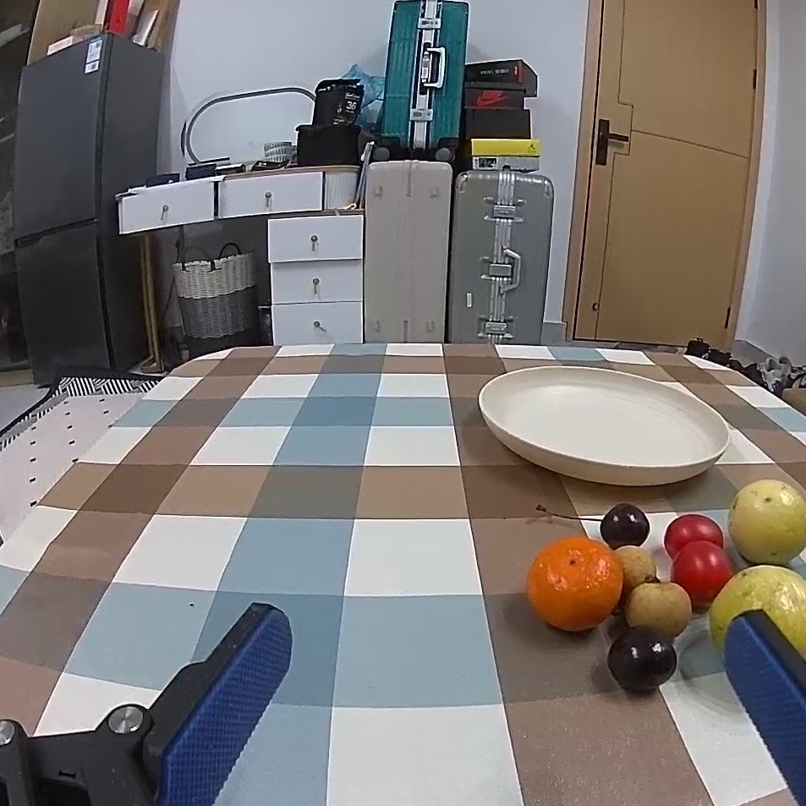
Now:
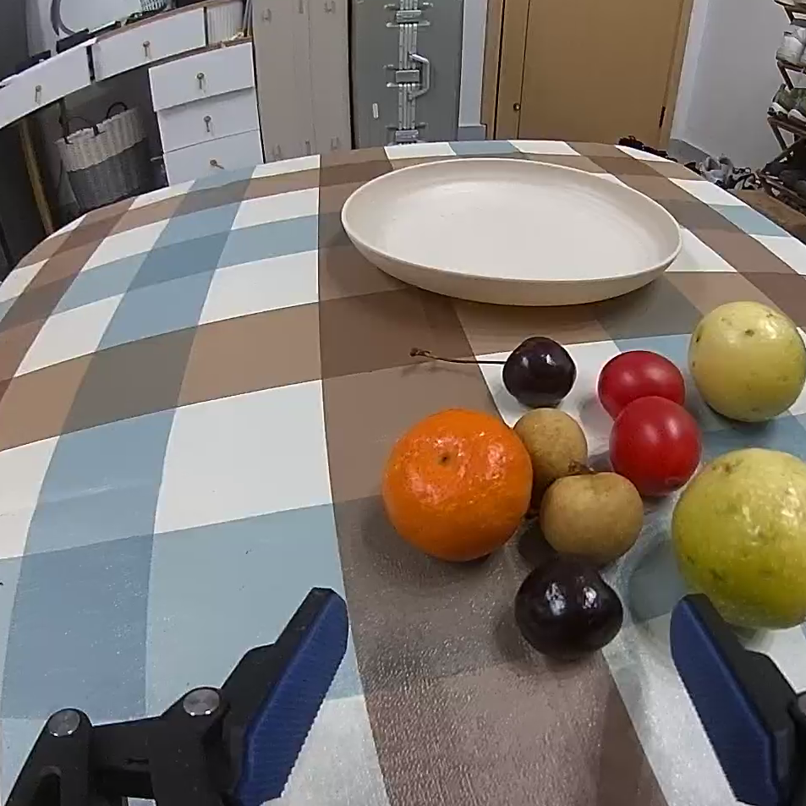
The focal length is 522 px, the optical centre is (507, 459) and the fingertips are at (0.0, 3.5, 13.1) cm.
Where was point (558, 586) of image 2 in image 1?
[636, 644]
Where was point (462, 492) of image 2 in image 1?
[581, 581]
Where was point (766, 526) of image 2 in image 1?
[765, 602]
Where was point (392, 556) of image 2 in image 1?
[523, 629]
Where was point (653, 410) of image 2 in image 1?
[701, 549]
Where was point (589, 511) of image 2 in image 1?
[657, 600]
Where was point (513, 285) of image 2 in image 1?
[606, 467]
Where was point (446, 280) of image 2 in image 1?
[557, 459]
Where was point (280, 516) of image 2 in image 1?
[445, 597]
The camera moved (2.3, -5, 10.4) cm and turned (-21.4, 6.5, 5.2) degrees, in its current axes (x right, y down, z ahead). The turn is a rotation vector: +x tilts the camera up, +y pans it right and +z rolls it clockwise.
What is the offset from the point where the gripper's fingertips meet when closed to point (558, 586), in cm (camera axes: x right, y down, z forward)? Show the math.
Same point in image 1: (636, 644)
Lens distortion: too large to triangulate
Depth by eye ≈ 15.7 cm
Right of the camera = (x - centre x) * depth / focal length = (558 - 507) * 15.7 / 522 = 1.5 cm
Down from the camera = (y - centre y) * depth / focal length = (586 - 459) * 15.7 / 522 = 3.8 cm
Offset = (right, down, depth) - fingertips = (1.5, 3.8, 15.7) - (0.0, 3.5, 13.1) = (1.5, 0.3, 2.6) cm
Is that point where the fingertips would close? no
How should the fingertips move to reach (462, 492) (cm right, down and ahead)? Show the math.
Same point in image 1: (581, 581)
Lens distortion: small
With the camera's turn undone = (581, 581) rotated by (21.4, -6.5, -5.2) degrees = (522, 379)
Parallax in y = 379 - 492 = -113 px
Pixels from centre = 379 - 459 = -80 px
Depth = (focal length * move down - pixels from centre * move ahead) / parallax = (522 * (-5) - (-80) * 10.4) / (-113) = (-2610 - (-832)) / (-113) = -1778 / (-113) = 15.7 cm
Right of the camera = (x - centre x) * depth / focal length = (462 - 507) * 15.7 / 522 = -1.4 cm
Down from the camera = (y - centre y) * depth / focal length = (492 - 459) * 15.7 / 522 = 1.0 cm
Offset = (right, down, depth) - fingertips = (-1.4, 1.0, 15.7) - (0.0, 3.5, 13.1) = (-1.4, -2.5, 2.6) cm
Is that point where the fingertips would close? no
